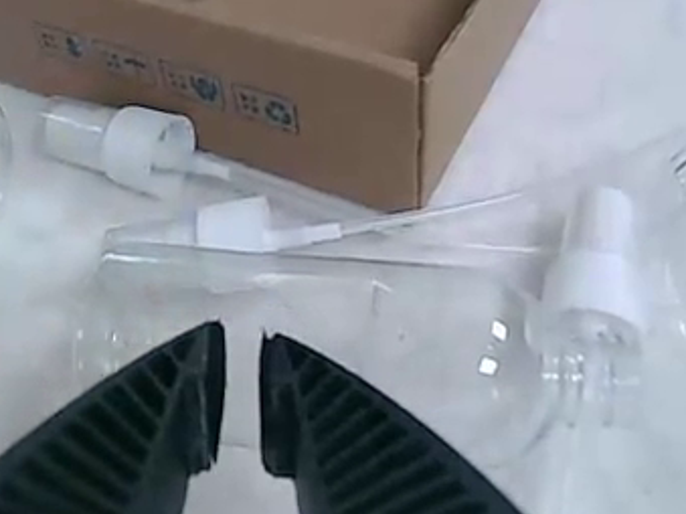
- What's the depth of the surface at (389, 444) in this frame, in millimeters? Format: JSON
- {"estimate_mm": 110}
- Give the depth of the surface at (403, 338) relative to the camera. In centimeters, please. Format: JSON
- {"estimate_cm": 22.5}
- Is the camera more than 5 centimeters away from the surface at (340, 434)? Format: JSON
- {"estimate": true}
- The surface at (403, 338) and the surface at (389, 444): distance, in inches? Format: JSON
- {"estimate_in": 4.5}
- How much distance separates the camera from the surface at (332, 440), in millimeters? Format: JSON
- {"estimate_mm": 112}
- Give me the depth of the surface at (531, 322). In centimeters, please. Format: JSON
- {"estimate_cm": 22.5}
